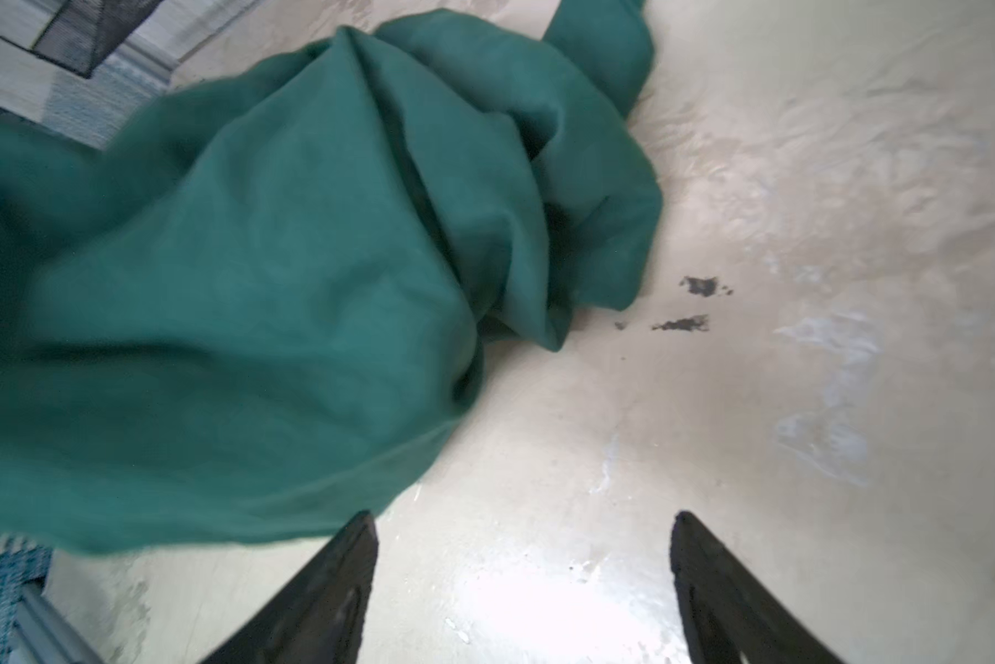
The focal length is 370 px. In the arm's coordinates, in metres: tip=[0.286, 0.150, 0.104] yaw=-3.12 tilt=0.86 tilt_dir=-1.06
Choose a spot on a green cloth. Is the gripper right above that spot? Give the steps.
Green cloth: pixel (370, 206)
Spot straight below the gripper: (615, 493)
Error right in the image ~ -0.048 m
Error up in the image ~ 0.095 m
Image right, in the arm's axes = (cos(yaw), sin(yaw)) = (cos(-3.12), sin(-3.12)) = (-1.000, -0.022)
Image up, in the arm's axes = (-sin(yaw), cos(yaw)) = (0.022, -1.000)
Move = error right * image right + error up * image up = -0.048 * (-1.000, -0.022) + 0.095 * (0.022, -1.000) = (0.050, -0.094) m
Goal = tip + move = (0.286, 0.150) + (0.050, -0.094) = (0.336, 0.056) m
Distance to move = sqrt(0.050**2 + (-0.094)**2) = 0.106 m
Lined up (within 0.02 m)? 0.106 >= 0.02, so no
